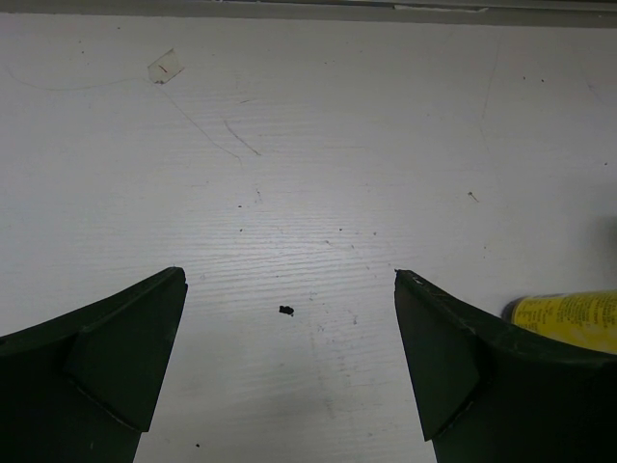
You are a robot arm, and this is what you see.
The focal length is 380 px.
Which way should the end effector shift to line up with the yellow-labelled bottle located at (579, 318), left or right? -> Right for the yellow-labelled bottle located at (579, 318).
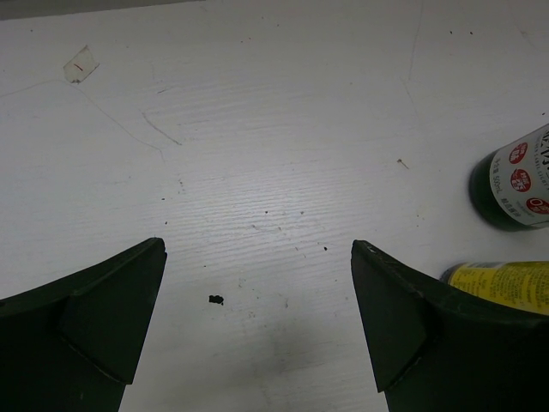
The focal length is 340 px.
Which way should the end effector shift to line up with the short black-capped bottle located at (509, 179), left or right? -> Right for the short black-capped bottle located at (509, 179).
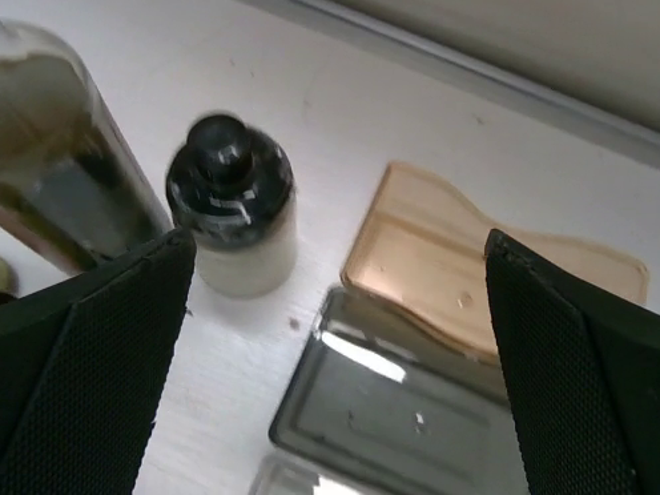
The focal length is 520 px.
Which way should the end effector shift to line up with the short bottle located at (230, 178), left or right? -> Left for the short bottle located at (230, 178).
